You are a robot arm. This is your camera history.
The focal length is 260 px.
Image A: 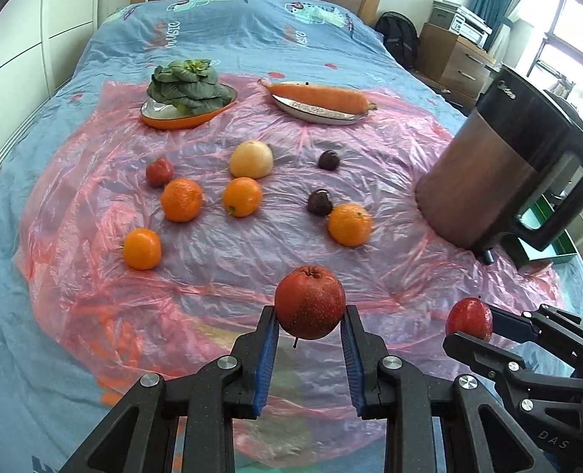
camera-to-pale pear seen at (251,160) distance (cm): 29.0
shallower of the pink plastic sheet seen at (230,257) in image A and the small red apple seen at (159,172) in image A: pink plastic sheet
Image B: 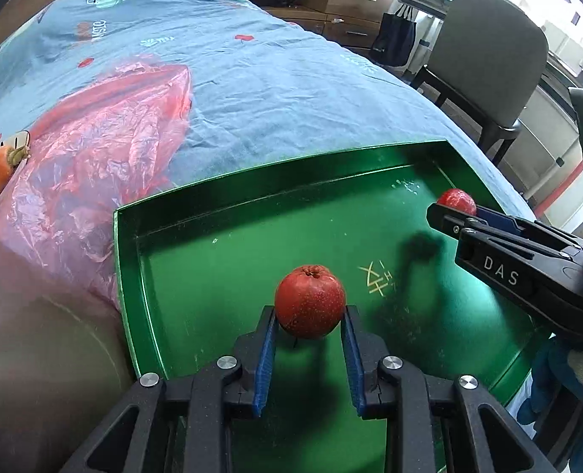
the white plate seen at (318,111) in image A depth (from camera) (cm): 41.8
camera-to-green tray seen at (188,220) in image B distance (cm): 17.3
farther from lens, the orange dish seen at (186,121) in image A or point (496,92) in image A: orange dish seen at (186,121) in image A
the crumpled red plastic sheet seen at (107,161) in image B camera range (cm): 15.1
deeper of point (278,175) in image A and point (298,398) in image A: point (278,175) in image A
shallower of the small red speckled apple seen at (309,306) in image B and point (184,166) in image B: small red speckled apple seen at (309,306) in image B
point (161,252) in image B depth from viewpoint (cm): 16.0
